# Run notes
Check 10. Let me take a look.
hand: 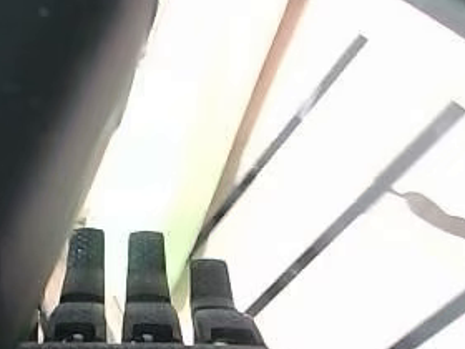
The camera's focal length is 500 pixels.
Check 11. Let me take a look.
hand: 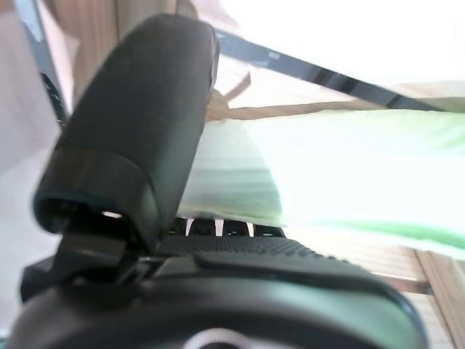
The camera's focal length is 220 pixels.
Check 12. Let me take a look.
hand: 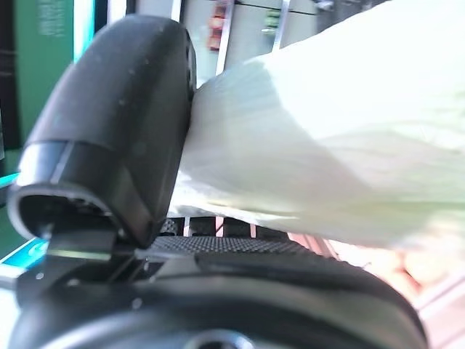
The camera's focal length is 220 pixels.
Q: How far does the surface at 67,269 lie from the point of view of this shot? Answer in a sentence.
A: Along the camera's viewing axis, the surface at 67,269 is 0.050 meters out.
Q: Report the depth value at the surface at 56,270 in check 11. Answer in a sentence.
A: The distance from the camera to the surface at 56,270 in check 11 is 0.048 meters.
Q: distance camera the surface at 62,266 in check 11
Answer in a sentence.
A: The z-distance from the camera to the surface at 62,266 in check 11 is 0.048 meters.
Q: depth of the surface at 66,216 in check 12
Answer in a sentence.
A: The surface at 66,216 in check 12 appears at a camera distance of 0.056 meters.
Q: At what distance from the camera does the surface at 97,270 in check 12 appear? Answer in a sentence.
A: Measured from the camera, the surface at 97,270 in check 12 is 0.051 meters away.
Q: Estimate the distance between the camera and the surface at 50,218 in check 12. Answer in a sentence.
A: Relative to the camera, the surface at 50,218 in check 12 sits at a depth of 0.056 meters.
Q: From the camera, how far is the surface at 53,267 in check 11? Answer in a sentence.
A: The distance from the camera to the surface at 53,267 in check 11 comes out to 0.048 meters.
